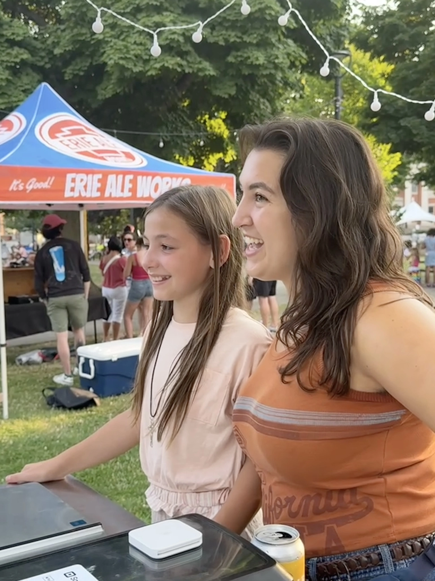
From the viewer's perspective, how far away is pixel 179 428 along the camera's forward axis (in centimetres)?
148

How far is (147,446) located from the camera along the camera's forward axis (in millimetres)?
1564

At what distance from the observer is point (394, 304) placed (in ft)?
3.37

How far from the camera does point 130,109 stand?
1506 cm

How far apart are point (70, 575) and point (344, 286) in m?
0.65

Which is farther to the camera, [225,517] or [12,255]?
[12,255]

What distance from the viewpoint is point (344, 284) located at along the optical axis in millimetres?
1102

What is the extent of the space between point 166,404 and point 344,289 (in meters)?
0.62

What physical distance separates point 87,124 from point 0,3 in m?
10.4

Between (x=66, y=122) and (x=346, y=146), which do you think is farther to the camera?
(x=66, y=122)

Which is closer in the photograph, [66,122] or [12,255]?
[66,122]

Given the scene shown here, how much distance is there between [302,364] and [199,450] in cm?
50

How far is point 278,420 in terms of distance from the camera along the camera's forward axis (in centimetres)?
108

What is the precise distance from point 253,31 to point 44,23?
5.46 meters

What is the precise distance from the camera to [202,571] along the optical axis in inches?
31.1

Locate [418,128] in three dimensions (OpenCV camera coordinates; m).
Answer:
(5.11, -4.11, 15.24)

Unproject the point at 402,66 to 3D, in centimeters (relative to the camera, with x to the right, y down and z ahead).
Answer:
(490, -595, 1591)

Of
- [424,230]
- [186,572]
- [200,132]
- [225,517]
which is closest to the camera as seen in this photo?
[186,572]

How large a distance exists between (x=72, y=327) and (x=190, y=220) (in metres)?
5.50

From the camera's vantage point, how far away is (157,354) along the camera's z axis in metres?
1.66

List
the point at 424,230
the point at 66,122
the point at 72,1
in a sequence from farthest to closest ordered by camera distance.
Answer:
the point at 424,230 → the point at 72,1 → the point at 66,122

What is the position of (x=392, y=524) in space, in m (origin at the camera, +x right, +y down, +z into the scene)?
(0.31, 0.41, 1.05)

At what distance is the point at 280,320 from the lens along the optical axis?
1.28 metres
